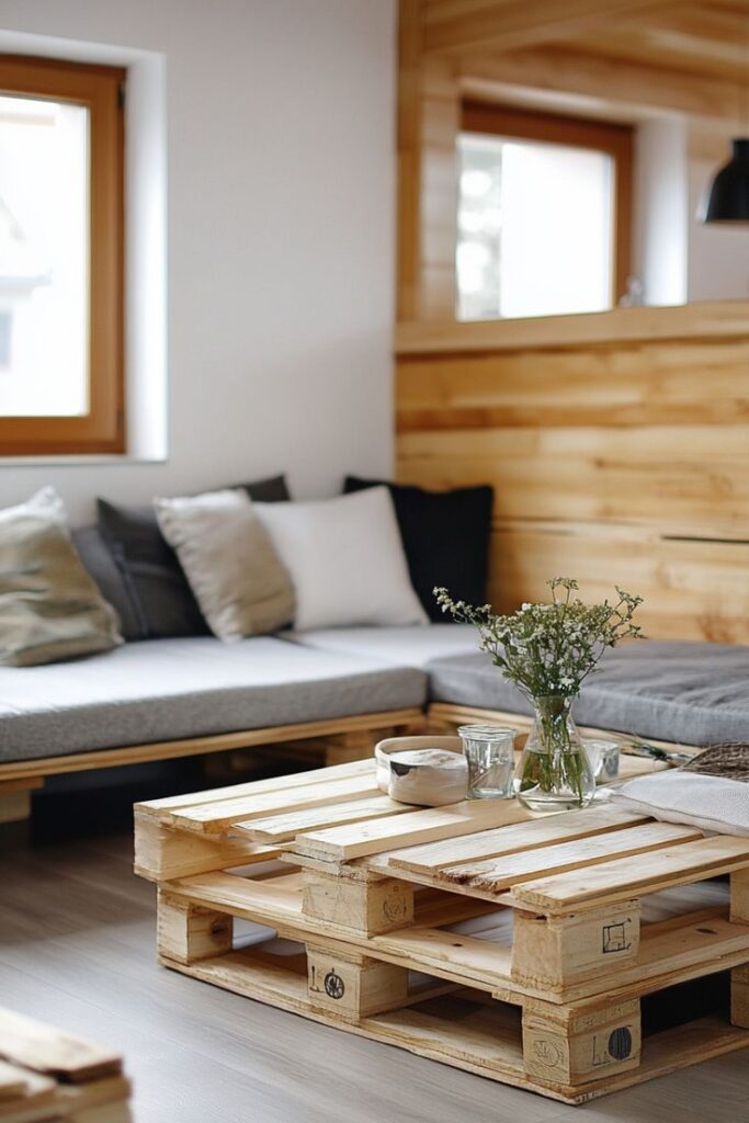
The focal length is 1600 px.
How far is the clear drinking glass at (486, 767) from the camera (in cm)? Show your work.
Endpoints: (485, 725), (485, 799)
True size ≈ 13.8 cm
Size in the image = 799 − 725 = 74 px
Depth = focal length × true size ÷ size in the image = 1600 × 13.8 ÷ 74 = 298.4 cm
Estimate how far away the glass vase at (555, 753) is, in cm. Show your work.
Endpoints: (555, 695), (555, 808)
True size ≈ 20.4 cm
Size in the image = 808 − 695 = 113 px
Depth = focal length × true size ÷ size in the image = 1600 × 20.4 ÷ 113 = 288.8 cm
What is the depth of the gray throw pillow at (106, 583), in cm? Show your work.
Endpoints: (79, 527), (138, 639)
True size ≈ 35.7 cm
Size in the image = √((138 − 79)² + (639 − 527)²) = 127 px
Depth = focal length × true size ÷ size in the image = 1600 × 35.7 ÷ 127 = 449.8 cm
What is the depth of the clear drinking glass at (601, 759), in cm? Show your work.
Endpoints: (601, 740), (601, 784)
True size ≈ 8.6 cm
Size in the image = 784 − 740 = 44 px
Depth = focal length × true size ÷ size in the image = 1600 × 8.6 ÷ 44 = 312.7 cm
